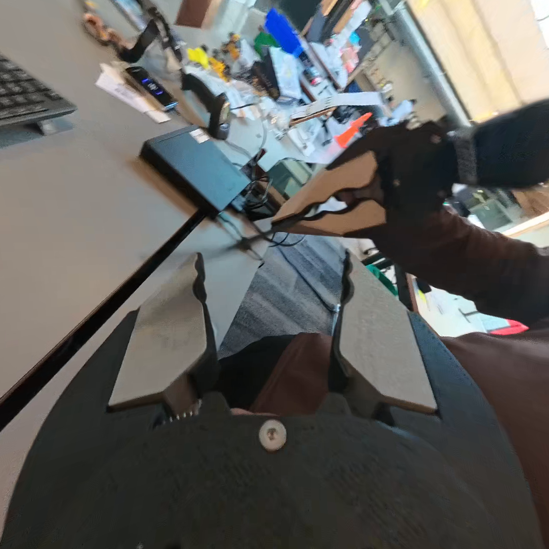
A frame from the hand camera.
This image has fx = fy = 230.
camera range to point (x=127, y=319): 8.4cm.
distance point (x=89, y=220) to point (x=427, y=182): 42.8cm.
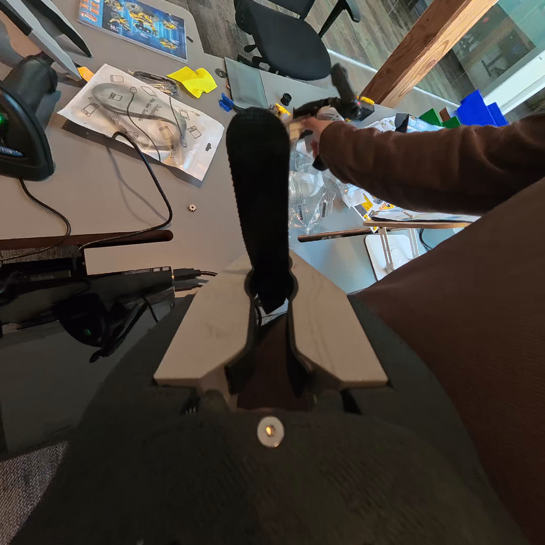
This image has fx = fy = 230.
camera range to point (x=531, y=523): 9.7cm.
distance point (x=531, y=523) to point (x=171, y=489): 15.4cm.
